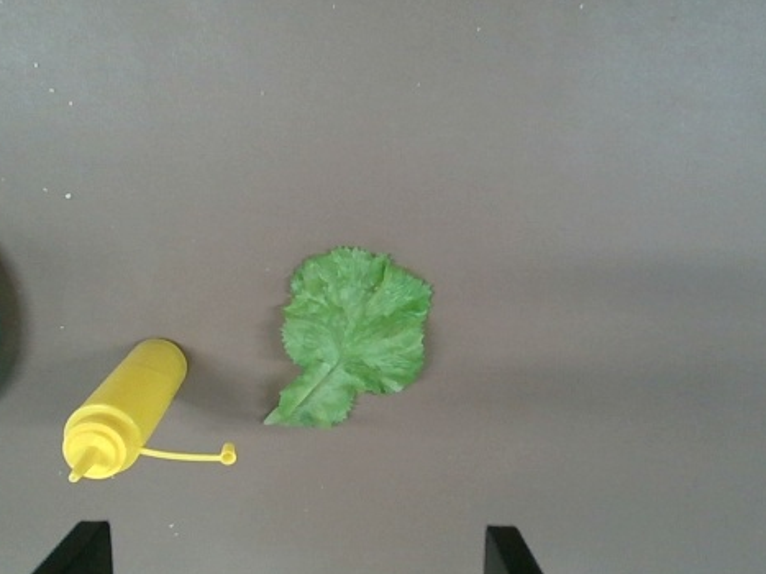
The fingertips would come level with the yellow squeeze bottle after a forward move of 9.4 inches.
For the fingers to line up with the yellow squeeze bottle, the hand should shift 5.0 inches to the left.
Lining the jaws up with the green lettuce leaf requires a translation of 0.8 inches to the right and 0.1 inches up.
